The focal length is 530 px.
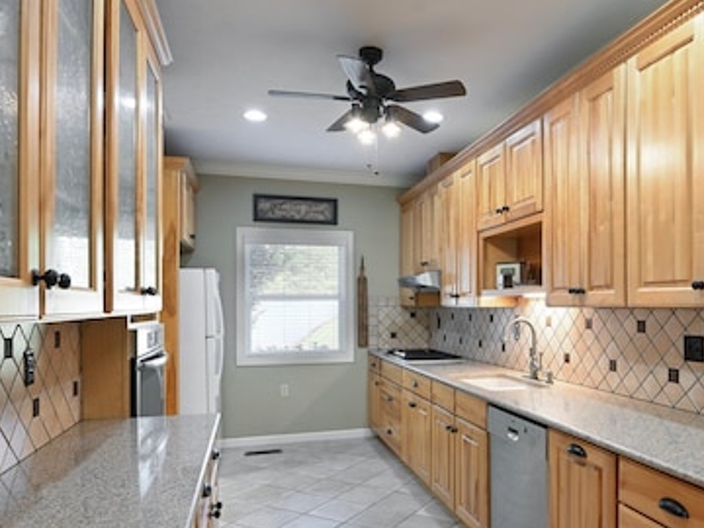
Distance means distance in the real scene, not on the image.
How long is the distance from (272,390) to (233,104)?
270cm

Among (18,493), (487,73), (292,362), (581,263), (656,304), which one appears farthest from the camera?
(292,362)

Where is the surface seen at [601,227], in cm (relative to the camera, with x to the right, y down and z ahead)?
(111, -16, 223)

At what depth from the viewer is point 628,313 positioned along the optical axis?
2440 mm

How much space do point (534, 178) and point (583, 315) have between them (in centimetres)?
82

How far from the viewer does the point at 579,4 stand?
225 centimetres

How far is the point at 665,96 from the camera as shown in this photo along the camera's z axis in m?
1.88

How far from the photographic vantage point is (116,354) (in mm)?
2341

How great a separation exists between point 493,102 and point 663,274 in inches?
75.6

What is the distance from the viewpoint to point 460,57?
284 cm

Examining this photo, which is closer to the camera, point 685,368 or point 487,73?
point 685,368

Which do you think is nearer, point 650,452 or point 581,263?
point 650,452

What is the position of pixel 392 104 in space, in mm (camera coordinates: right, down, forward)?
(238, -836, 2911)

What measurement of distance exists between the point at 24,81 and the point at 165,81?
251 centimetres

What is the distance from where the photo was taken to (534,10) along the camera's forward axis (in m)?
2.33

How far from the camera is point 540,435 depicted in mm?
2102

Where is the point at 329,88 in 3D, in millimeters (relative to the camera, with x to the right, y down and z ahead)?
(-99, -1027, 3334)

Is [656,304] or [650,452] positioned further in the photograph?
[656,304]

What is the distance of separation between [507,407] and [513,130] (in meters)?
1.65

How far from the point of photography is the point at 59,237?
1.17 metres

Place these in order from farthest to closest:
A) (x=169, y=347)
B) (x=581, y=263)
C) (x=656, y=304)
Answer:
(x=169, y=347), (x=581, y=263), (x=656, y=304)

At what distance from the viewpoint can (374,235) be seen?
550 cm

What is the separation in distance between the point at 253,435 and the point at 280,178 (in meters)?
2.45
